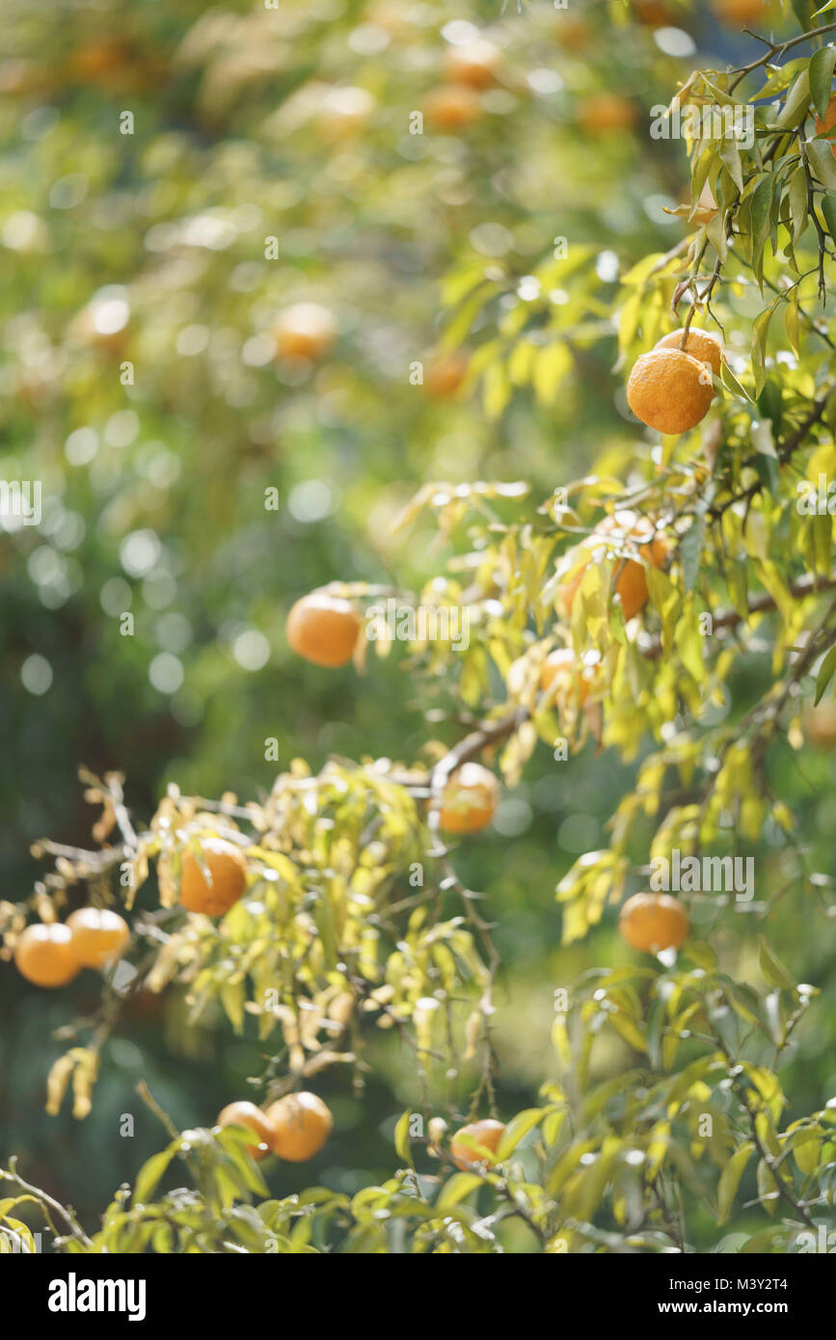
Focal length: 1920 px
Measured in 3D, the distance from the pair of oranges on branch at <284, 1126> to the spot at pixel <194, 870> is 0.28 meters.
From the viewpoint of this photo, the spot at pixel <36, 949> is 1.92 meters away.
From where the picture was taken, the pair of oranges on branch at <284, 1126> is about 1.83 meters away.
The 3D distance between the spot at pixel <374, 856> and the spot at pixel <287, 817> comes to 0.12 meters.
